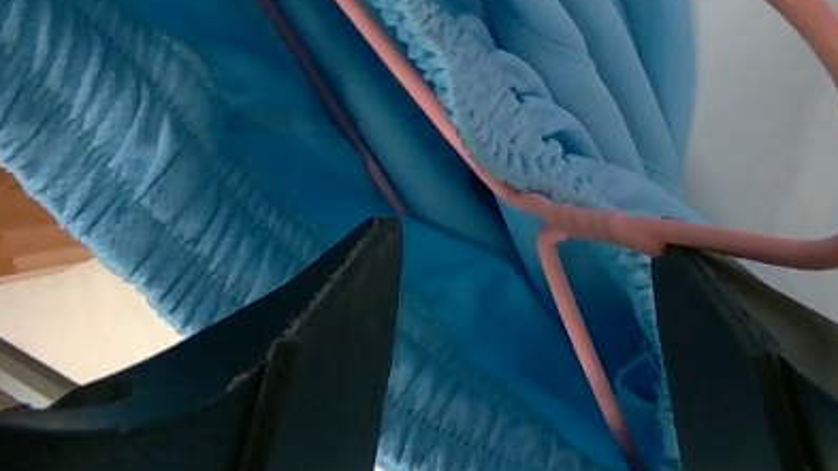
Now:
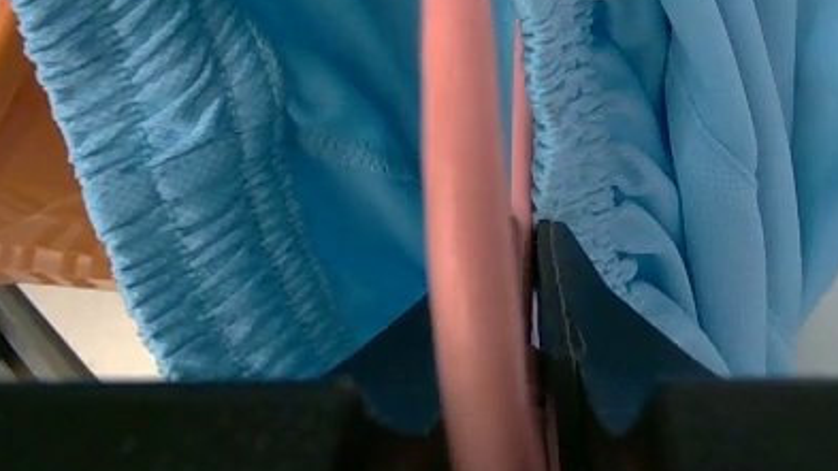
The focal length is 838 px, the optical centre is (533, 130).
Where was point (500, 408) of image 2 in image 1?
moved
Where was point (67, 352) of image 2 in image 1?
out of view
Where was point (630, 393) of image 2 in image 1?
on the gripper
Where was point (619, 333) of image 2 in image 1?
on the gripper
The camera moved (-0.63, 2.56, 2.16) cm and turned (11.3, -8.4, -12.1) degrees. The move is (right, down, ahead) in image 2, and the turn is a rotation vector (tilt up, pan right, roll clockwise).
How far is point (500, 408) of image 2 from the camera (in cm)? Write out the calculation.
Match in image 1: it moved, so can't triangulate
Depth ≈ 7.3 cm
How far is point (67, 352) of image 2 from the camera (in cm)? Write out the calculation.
Match in image 1: out of view, so can't triangulate
Depth ≈ 39.8 cm
